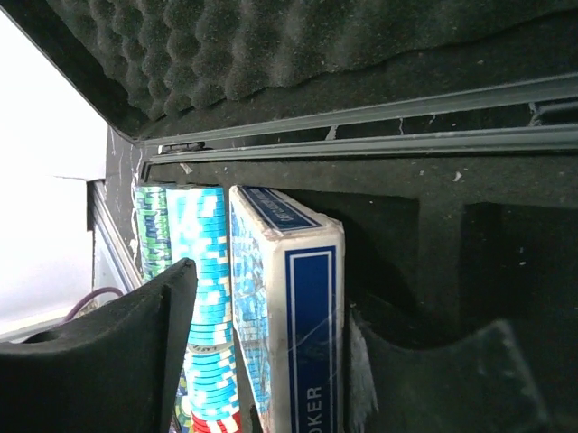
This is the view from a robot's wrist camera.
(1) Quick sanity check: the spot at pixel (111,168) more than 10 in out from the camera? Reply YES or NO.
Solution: YES
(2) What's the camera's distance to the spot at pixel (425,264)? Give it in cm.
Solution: roughly 10.4 cm
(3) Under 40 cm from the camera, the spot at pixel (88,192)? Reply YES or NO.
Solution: NO
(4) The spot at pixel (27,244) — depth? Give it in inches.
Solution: roughly 22.6 in
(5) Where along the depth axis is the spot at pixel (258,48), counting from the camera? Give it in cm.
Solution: roughly 14.3 cm
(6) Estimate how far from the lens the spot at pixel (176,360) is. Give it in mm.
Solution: roughly 130 mm
